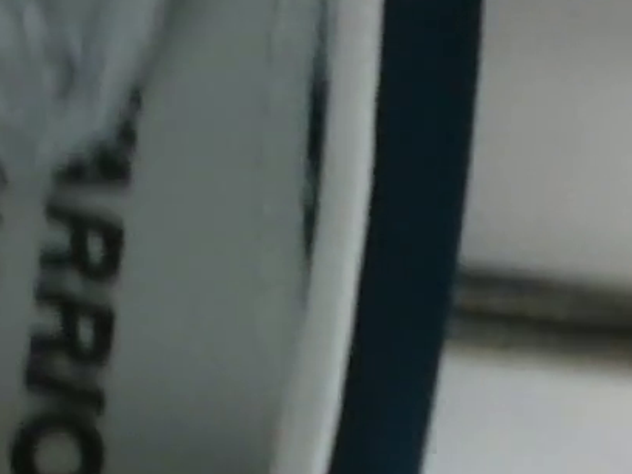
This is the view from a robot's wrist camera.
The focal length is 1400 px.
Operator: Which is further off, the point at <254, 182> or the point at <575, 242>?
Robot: The point at <575, 242>.
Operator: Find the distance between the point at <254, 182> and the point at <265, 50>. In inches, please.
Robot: About 0.5 in.
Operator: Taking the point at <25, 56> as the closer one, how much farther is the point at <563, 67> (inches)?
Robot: About 5.5 in.
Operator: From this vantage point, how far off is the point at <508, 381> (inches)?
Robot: About 9.5 in.
